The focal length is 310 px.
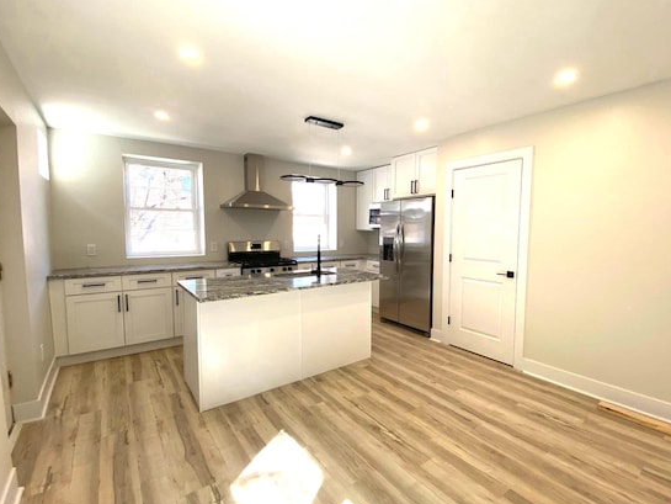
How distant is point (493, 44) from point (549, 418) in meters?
2.60

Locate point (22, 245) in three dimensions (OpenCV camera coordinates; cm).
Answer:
(-217, -4, 235)

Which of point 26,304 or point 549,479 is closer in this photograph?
point 549,479

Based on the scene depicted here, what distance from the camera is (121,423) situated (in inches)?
92.3

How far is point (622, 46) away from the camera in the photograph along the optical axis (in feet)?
5.74

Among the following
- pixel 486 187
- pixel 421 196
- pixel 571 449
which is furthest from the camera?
pixel 421 196

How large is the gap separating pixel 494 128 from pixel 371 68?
5.68ft

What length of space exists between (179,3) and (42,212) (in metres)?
2.63

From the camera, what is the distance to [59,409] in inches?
100

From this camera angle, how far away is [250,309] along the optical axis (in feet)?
8.59

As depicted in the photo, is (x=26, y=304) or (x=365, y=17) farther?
(x=26, y=304)

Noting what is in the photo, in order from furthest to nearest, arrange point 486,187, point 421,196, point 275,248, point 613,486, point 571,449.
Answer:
point 275,248 → point 421,196 → point 486,187 → point 571,449 → point 613,486

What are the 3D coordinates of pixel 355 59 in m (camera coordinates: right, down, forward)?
(0.14, -1.25, 2.05)

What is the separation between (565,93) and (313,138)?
257cm

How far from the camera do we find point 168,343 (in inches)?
153

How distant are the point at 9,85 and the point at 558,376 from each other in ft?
15.5

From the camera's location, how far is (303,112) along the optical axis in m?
3.00

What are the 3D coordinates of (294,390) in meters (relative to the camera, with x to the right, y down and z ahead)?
(-0.34, 1.21, 2.77)

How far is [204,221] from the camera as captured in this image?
446cm

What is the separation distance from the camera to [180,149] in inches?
167

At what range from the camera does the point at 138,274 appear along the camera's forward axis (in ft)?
11.9

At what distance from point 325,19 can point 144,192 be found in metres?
3.48

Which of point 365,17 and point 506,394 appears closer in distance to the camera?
point 365,17
